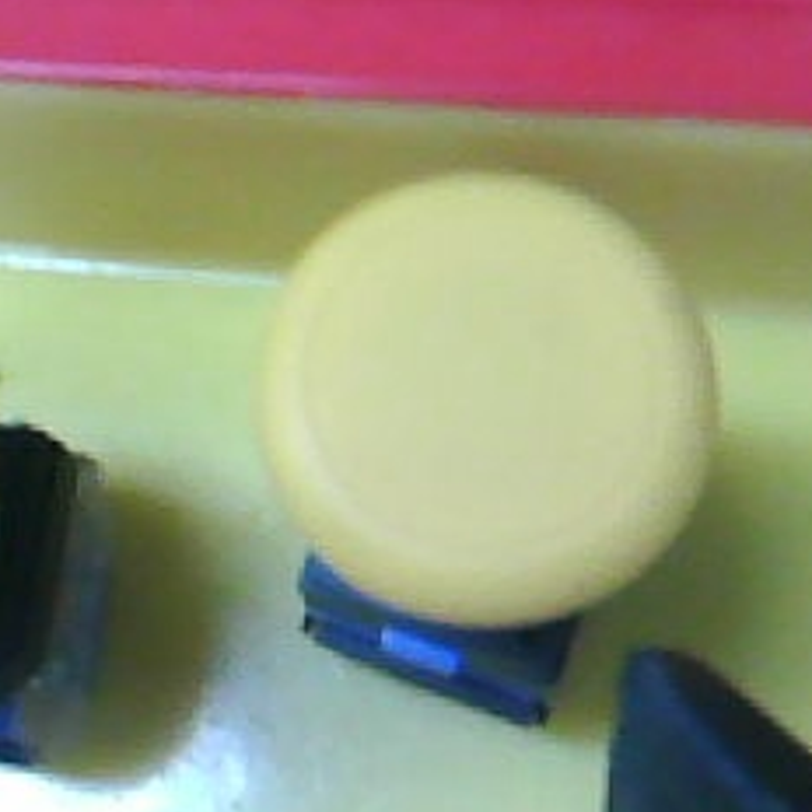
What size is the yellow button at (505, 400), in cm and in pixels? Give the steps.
Actual size ≈ 3.7 cm
Edge pixels: (264, 400), (715, 400)
Size in pixels = 715 − 264 = 451 px
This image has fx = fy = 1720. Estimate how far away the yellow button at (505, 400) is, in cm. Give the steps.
Depth = focal length × actual size / size in pixels = 1720 × 3.7 / 451 = 14.1 cm
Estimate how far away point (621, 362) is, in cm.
14.2
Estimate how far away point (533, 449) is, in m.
0.141
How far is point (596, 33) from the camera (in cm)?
20.1
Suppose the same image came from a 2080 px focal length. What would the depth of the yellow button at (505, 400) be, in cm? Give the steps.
Depth = focal length × actual size / size in pixels = 2080 × 3.7 / 451 = 17.1 cm
